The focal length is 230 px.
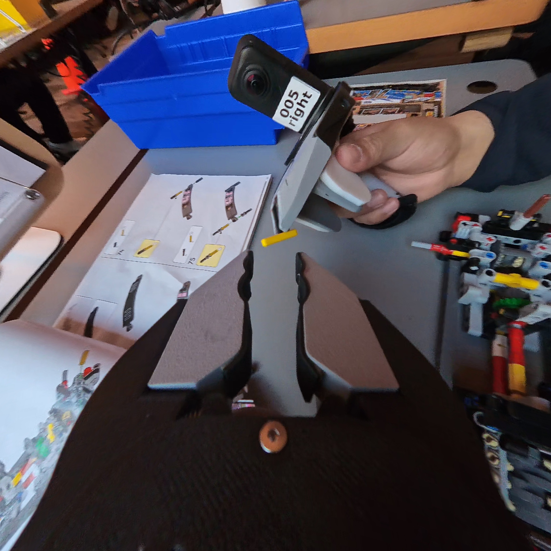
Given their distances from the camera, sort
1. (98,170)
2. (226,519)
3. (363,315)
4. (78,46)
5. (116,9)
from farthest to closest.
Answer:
1. (116,9)
2. (78,46)
3. (98,170)
4. (363,315)
5. (226,519)

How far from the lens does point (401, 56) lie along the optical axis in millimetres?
402

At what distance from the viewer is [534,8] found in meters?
0.304

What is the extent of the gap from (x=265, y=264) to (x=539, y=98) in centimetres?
26.0

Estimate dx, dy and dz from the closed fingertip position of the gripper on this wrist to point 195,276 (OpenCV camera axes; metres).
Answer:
(-0.086, 0.016, 0.098)

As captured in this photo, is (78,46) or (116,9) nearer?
(78,46)

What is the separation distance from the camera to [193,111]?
32.9cm

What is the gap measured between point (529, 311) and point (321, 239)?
16.4 centimetres

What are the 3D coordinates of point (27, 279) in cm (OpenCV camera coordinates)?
(-32.1, 0.5, 29.9)

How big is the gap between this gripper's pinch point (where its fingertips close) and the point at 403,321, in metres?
0.127

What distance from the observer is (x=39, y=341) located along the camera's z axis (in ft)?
0.641

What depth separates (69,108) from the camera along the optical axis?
2389mm

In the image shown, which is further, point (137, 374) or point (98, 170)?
point (98, 170)

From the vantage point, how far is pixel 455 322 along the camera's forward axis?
177 mm

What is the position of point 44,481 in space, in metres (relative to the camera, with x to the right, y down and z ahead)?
(-0.159, 0.141, 0.159)

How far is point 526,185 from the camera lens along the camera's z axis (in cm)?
23.6

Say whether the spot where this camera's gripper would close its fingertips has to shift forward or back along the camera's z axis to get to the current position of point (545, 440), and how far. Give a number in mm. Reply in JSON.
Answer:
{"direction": "back", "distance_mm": 44}

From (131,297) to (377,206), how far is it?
0.263 metres

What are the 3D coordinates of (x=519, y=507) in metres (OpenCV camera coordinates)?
(0.119, 0.113, 0.112)

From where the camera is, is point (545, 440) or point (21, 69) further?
point (21, 69)

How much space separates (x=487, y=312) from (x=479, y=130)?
15.3 centimetres

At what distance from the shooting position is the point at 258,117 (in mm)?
316

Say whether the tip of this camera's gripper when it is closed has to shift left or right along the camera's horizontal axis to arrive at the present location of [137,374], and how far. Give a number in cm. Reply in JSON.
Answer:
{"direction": "left", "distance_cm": 3.9}

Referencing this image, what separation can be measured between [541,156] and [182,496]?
31.3cm

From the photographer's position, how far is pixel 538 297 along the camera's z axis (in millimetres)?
167

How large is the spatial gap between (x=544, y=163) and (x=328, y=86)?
0.636 feet

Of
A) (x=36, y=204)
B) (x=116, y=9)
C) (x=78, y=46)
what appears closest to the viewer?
(x=36, y=204)
